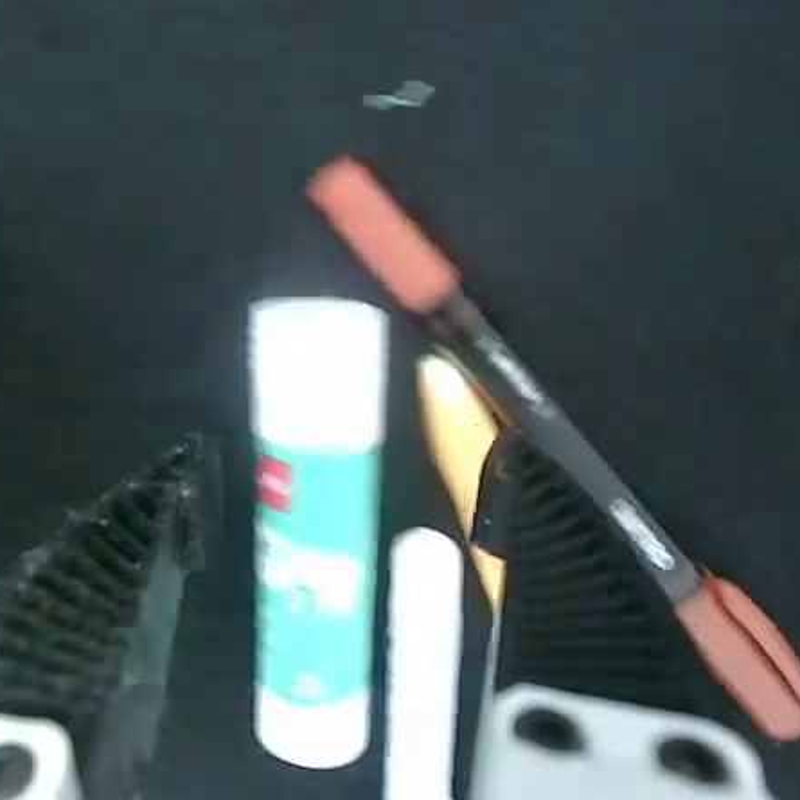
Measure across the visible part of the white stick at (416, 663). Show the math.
Real size ≈ 1.5 cm
Endpoints: (388, 663), (461, 664)
Apparent size = √((461 - 388)² + (664 - 663)²) = 73 px
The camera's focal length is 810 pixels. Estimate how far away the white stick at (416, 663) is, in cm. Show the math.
Depth = focal length · real size / apparent size = 810 · 1.5 / 73 = 16.6 cm
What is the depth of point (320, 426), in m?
0.133
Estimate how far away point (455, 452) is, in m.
0.143
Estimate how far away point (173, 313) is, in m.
0.143
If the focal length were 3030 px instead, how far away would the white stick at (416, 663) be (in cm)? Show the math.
Depth = focal length · real size / apparent size = 3030 · 1.5 / 73 = 62.3 cm
